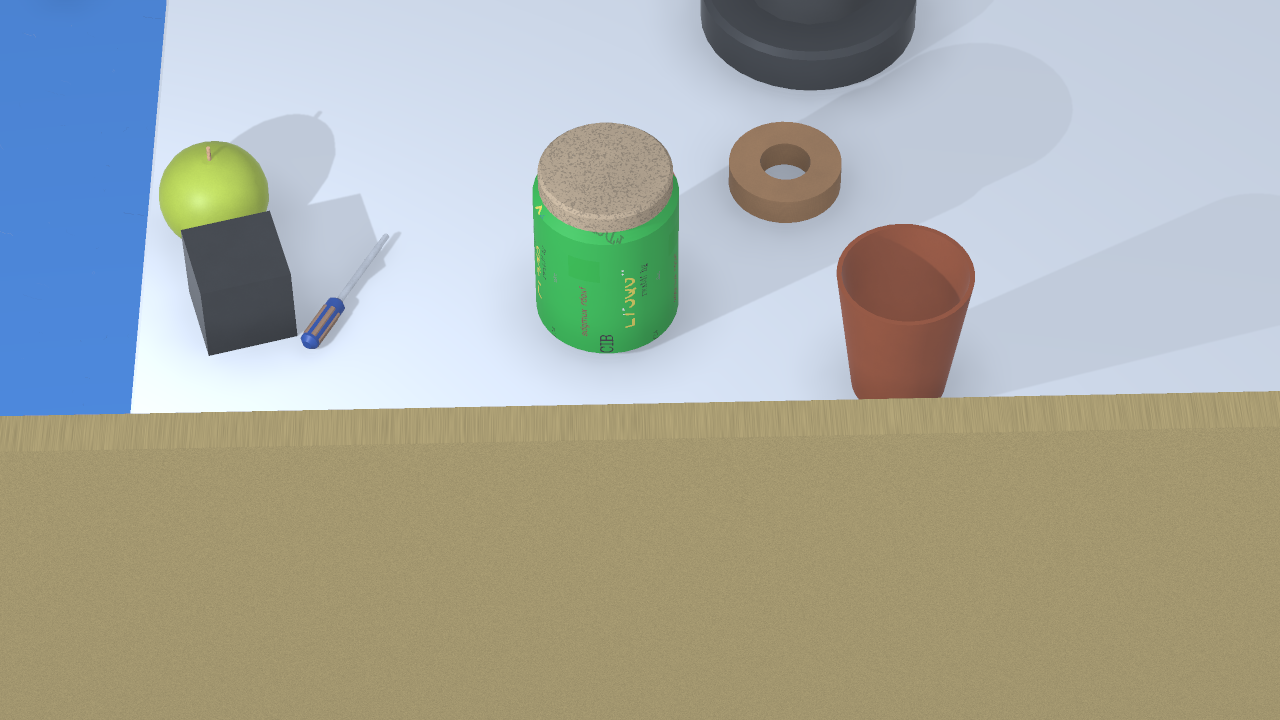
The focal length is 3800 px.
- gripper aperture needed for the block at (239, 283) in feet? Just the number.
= 0.2
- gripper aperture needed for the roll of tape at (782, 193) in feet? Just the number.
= 0.2
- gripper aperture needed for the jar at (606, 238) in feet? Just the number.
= 0.3
